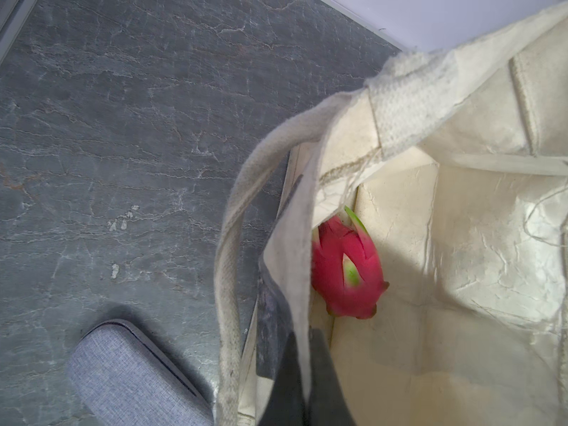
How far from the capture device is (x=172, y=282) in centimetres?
29.2

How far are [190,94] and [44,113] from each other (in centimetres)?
15.3

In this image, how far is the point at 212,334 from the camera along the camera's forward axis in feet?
0.971

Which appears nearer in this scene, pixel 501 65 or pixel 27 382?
pixel 501 65

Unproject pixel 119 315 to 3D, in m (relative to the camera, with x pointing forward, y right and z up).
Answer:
(0.275, -0.177, -0.104)

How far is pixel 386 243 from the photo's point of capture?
0.335 m

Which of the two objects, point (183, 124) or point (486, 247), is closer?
point (486, 247)

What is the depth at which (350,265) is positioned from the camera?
0.251m

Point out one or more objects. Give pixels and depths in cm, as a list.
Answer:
- grey case [132,376]: 24.2 cm

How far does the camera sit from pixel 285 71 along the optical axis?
37.3 cm

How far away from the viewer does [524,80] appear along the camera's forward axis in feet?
0.326

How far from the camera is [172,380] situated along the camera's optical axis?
25.3 centimetres

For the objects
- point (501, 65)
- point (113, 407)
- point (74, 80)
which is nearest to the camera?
point (501, 65)

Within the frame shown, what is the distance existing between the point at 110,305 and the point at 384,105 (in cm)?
32.1

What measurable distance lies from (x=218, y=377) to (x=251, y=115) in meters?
0.318

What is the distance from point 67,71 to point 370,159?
14.72 inches

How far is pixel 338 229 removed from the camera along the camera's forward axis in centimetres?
27.4

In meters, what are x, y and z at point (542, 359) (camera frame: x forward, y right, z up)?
(0.215, 0.251, -0.133)
